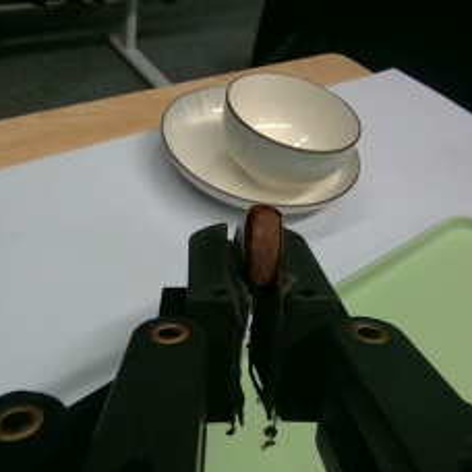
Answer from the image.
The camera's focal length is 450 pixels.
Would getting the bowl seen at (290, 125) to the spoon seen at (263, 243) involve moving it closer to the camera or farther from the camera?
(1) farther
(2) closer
2
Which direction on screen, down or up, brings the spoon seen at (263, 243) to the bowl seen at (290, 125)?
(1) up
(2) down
1
